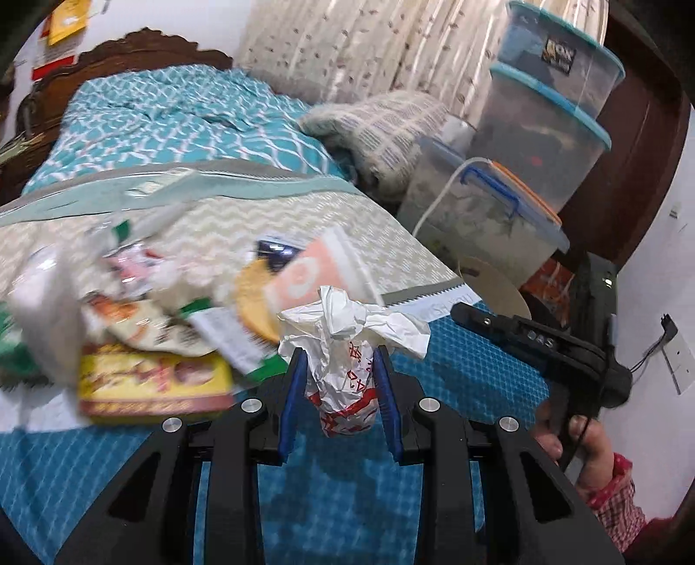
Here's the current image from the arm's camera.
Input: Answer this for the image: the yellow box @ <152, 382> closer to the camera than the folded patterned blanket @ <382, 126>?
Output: Yes.
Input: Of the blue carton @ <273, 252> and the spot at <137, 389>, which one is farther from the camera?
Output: The blue carton @ <273, 252>.
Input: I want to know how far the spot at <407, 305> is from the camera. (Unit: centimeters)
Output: About 34.5 centimeters.
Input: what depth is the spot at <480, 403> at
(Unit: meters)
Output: About 0.259 meters.
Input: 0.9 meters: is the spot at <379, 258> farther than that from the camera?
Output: No.
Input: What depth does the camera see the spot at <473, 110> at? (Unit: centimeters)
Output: About 91.9 centimeters.
